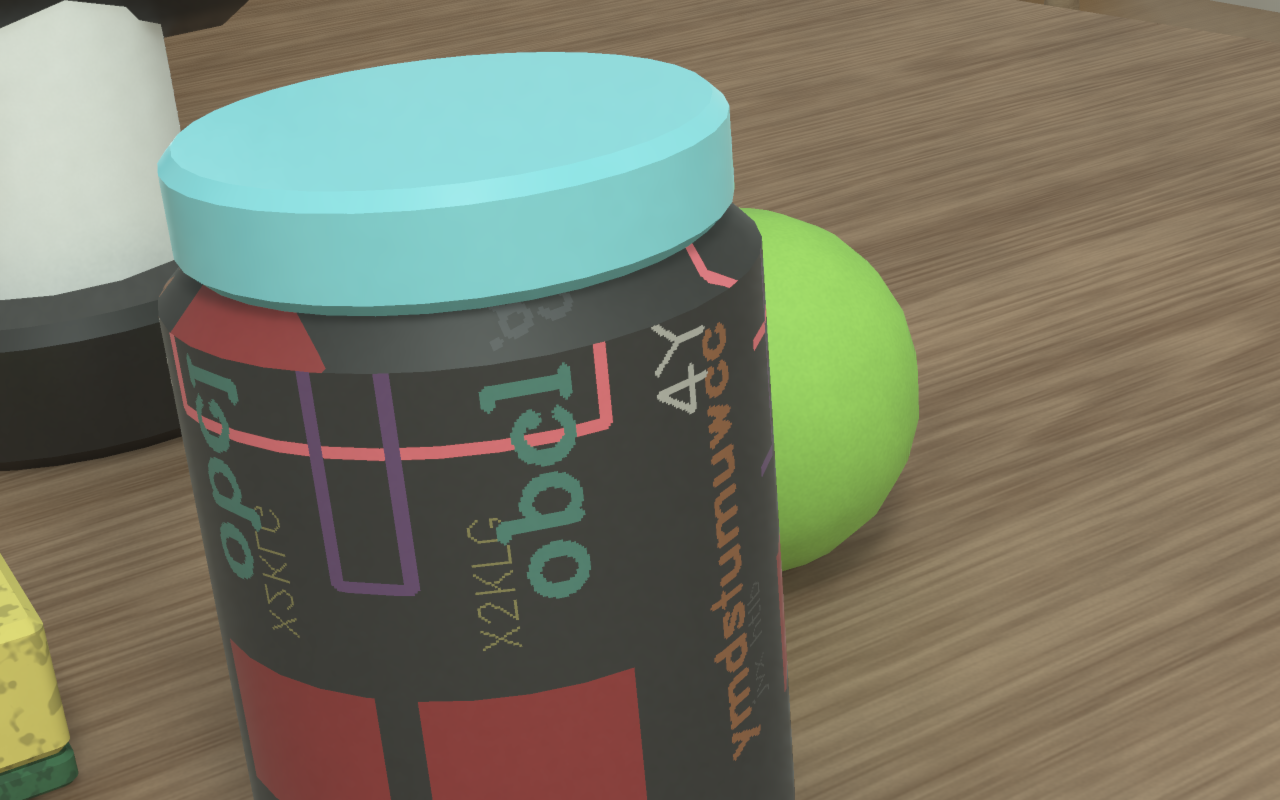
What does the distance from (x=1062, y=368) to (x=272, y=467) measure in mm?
262

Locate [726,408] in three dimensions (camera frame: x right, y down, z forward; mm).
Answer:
(11, 1, 227)

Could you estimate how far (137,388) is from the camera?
426mm

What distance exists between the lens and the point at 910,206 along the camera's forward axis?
22.20 inches

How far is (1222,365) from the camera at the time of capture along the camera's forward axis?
429mm

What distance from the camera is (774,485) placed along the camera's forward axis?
0.248 metres

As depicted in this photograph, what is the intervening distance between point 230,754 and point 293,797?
7.3 centimetres

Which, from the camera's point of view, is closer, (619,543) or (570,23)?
(619,543)

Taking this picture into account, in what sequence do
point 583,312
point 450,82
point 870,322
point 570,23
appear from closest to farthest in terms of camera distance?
point 583,312 → point 450,82 → point 870,322 → point 570,23

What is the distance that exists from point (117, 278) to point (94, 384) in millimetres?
34

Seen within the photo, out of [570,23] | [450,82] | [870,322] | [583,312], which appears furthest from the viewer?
[570,23]

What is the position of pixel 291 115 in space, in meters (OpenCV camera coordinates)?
(-0.046, -0.038, 0.241)

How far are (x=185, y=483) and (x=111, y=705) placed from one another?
9.5 cm

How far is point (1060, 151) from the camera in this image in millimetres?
606

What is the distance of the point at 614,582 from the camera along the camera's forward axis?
22.1 cm

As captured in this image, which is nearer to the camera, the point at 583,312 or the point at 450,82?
the point at 583,312

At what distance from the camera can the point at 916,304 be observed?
48.4 centimetres

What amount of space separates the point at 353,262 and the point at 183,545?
198mm

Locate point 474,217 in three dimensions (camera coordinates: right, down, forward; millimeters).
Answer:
(-18, -20, 203)

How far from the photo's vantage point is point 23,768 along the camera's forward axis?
299mm

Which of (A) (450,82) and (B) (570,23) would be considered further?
(B) (570,23)

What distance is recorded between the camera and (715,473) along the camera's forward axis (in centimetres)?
22.8

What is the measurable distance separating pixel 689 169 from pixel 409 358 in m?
0.041
